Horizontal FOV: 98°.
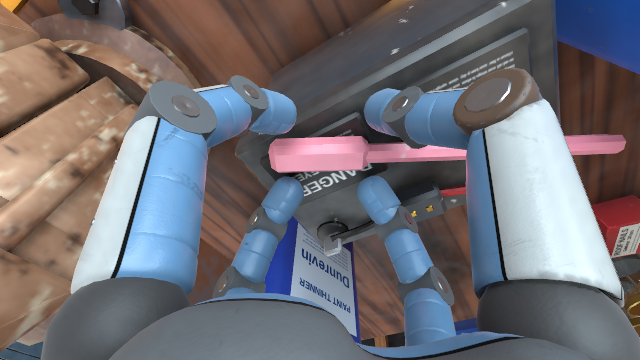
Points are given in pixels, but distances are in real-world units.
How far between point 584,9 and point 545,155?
0.715ft

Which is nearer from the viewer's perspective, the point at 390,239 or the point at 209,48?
the point at 390,239

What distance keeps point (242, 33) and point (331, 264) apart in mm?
316

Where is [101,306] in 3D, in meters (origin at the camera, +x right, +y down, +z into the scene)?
(-0.037, 0.021, 0.047)

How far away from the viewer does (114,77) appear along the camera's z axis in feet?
0.884

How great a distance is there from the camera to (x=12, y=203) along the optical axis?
0.167 meters

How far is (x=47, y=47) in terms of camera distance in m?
0.231

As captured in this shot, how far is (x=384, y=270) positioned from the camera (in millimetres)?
562

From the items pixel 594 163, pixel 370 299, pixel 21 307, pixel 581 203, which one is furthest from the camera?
pixel 370 299

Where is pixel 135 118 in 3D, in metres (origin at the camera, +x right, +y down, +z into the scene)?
(-0.056, -0.019, 0.085)

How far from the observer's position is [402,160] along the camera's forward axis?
17.0cm

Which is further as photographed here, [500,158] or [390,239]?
[390,239]

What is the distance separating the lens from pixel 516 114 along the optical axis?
72 millimetres

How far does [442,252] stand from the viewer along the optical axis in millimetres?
519

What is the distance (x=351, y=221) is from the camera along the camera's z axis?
0.234 meters

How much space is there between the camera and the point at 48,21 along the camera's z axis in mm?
270

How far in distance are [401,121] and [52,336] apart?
4.54 inches

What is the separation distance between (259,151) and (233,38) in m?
0.170

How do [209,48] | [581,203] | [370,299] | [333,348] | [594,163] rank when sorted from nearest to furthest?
[333,348] < [581,203] < [209,48] < [594,163] < [370,299]

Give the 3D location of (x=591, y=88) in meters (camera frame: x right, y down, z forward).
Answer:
(0.307, -0.104, 0.317)

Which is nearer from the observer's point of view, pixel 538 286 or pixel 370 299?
pixel 538 286

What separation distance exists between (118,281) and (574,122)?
0.465 meters
